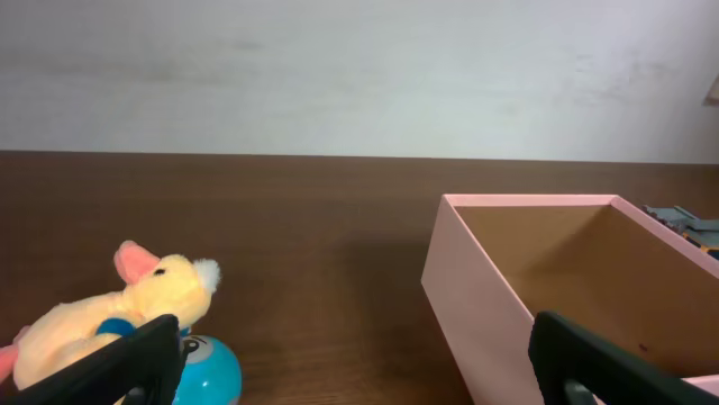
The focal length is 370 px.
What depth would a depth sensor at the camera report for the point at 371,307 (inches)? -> 13.4
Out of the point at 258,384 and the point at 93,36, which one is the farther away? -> point at 93,36
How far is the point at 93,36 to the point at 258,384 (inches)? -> 20.3
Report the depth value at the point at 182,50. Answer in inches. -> 20.4
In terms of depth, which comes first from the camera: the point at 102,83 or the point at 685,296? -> point at 685,296
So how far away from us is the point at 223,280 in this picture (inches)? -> 13.8
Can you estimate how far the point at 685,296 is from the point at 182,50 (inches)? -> 25.4
